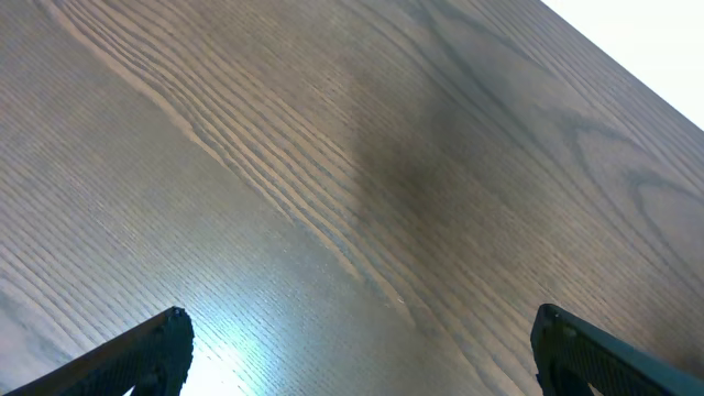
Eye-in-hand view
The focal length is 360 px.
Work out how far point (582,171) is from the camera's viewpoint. The depth is 35.3 cm.
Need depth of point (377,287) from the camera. 31.2 cm from the camera.
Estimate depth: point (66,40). It's about 32.2 cm away.
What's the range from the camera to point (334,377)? Close to 29.6 cm.
